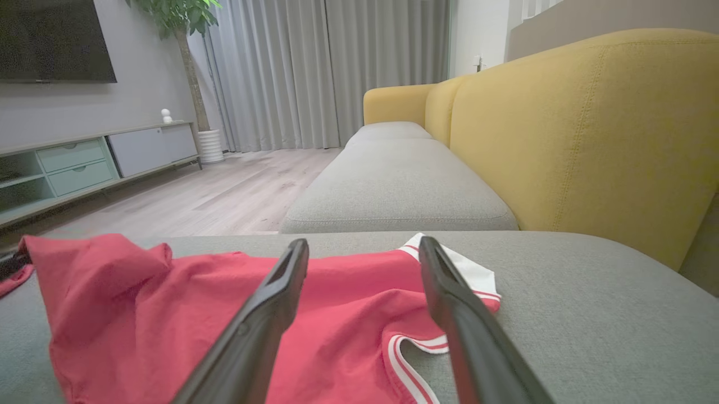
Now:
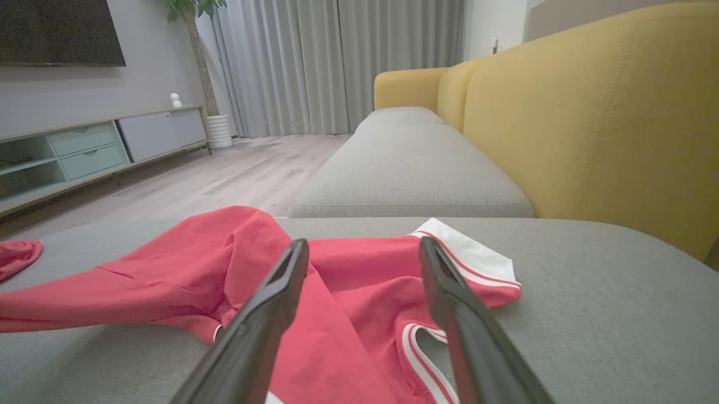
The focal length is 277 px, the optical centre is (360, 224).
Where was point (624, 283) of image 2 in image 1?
[598, 292]
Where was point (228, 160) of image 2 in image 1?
[219, 174]
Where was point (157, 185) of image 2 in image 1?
[147, 200]
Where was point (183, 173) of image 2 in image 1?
[173, 188]
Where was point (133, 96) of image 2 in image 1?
[124, 112]
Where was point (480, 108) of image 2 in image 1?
[465, 124]
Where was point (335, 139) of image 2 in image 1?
[326, 154]
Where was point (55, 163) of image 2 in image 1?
[43, 179]
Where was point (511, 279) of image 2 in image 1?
[492, 291]
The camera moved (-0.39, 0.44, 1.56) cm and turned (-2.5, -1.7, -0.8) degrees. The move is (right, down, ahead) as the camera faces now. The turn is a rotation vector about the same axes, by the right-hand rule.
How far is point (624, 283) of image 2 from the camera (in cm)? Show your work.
In image 1: (598, 292)
Lens distortion: too large to triangulate
Depth by eye ≈ 27.5 cm
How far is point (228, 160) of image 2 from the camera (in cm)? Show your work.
In image 1: (219, 174)
Lens distortion: small
With the camera's turn undone = (219, 174) rotated by (2.5, 1.7, 0.8) degrees = (229, 160)
Disparity in x = 229 - 228 = 1 px, too small to triangulate
Depth by eye ≈ 274.3 cm
